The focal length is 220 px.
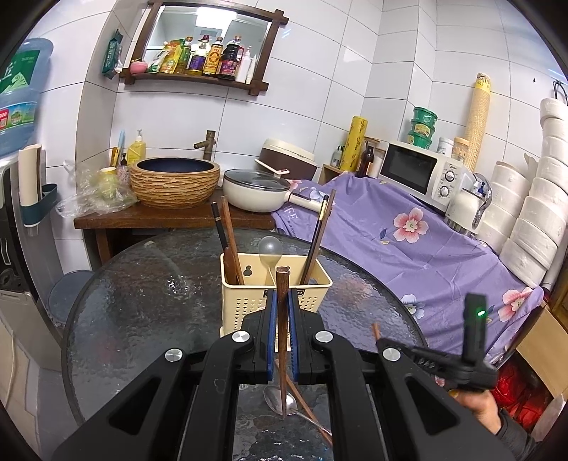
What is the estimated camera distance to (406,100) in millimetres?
928

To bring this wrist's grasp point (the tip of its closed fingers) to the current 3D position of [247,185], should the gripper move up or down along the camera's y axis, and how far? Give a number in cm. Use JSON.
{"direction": "up", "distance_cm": 23.1}

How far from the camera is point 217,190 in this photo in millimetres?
1023

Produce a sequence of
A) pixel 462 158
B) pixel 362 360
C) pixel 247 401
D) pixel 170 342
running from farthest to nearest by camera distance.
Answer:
pixel 462 158 → pixel 170 342 → pixel 247 401 → pixel 362 360

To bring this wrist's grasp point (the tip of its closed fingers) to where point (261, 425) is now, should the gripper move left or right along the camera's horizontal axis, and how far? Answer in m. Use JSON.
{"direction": "left", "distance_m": 0.030}

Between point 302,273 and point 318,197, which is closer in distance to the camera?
point 302,273

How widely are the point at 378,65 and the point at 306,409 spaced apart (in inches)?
68.88

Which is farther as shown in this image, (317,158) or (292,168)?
(317,158)

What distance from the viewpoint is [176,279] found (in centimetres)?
43.5

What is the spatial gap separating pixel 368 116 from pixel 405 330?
51.74 inches

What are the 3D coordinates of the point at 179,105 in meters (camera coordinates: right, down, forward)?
(-0.516, -0.660, 0.838)

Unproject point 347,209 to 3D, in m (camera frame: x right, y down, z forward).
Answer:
(0.295, -0.133, 0.974)

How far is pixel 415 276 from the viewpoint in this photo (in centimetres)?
68.6

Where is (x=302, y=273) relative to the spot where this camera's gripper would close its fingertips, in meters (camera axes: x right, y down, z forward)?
(0.030, 0.019, 0.204)

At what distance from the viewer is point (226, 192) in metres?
0.827

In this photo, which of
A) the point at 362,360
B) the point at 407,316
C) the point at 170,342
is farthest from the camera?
the point at 407,316

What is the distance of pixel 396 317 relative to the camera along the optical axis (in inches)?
18.65

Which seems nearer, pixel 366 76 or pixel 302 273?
pixel 302 273

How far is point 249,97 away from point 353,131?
633 millimetres

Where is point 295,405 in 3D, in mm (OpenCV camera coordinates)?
(17, 242, 247)

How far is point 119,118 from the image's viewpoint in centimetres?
72.3

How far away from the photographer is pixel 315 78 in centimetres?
103.0

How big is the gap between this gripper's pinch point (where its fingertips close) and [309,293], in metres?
0.152

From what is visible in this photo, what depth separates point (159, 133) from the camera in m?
0.869

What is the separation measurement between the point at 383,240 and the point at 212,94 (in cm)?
107.5

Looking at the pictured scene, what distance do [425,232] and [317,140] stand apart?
0.855 metres

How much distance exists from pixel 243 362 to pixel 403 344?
0.257 m
